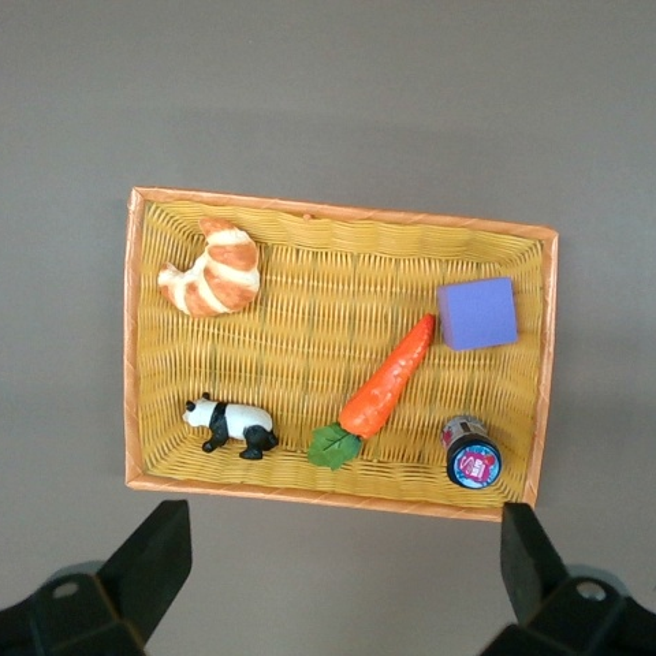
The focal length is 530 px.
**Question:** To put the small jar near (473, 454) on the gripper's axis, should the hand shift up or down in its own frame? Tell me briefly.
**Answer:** You'd move down.

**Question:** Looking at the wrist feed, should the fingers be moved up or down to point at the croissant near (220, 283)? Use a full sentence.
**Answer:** Going by the hand-eye camera, the hand must shift toward the croissant near (220, 283) up.

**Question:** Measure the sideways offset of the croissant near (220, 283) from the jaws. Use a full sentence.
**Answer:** The left/right gap between the gripper fingers and the croissant near (220, 283) measures 138 mm to the left.

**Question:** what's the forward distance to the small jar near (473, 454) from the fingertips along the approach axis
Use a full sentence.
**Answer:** Only counting the approach direction, the small jar near (473, 454) is forward of the fingertip plane by 306 mm.

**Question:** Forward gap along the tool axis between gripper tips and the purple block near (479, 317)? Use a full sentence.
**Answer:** The approach-axis offset between the TCP and the purple block near (479, 317) is 326 mm.

